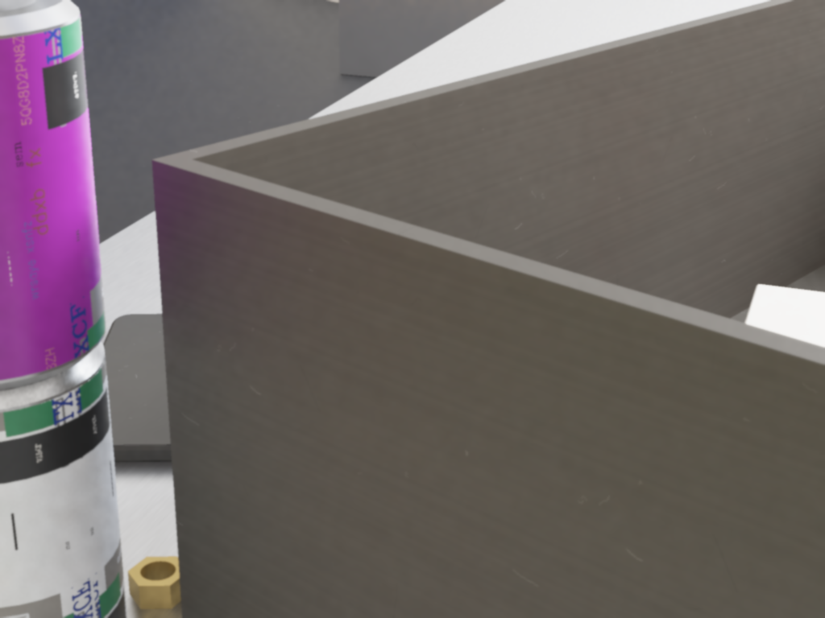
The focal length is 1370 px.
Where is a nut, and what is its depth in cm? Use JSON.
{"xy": [155, 582], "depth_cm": 49.3}
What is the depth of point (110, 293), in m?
0.778
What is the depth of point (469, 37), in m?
1.463
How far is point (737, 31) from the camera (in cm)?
66.7
